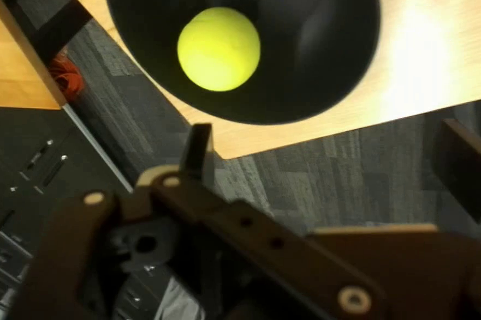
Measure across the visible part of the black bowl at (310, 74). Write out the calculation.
True span ≈ 17.0 cm
Opposite edges: (115, 26), (379, 26)
Apparent span = 379 − 115 = 264 px
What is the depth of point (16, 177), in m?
1.346
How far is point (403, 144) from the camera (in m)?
1.251
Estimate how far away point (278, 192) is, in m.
1.570
